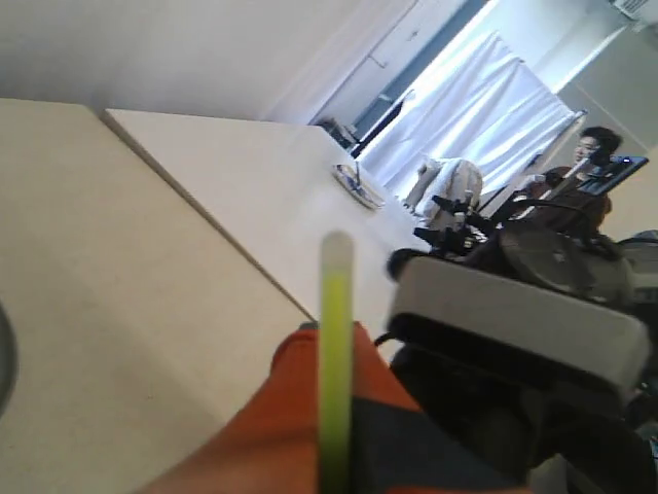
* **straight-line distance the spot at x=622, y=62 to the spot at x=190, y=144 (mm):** 3589
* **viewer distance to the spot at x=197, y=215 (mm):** 856
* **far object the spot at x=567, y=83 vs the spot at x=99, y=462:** spot at x=567, y=83
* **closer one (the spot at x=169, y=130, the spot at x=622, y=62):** spot at x=169, y=130
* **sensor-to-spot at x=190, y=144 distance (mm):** 1020
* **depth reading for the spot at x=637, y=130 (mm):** 3580
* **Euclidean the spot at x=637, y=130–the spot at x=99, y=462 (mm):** 4036
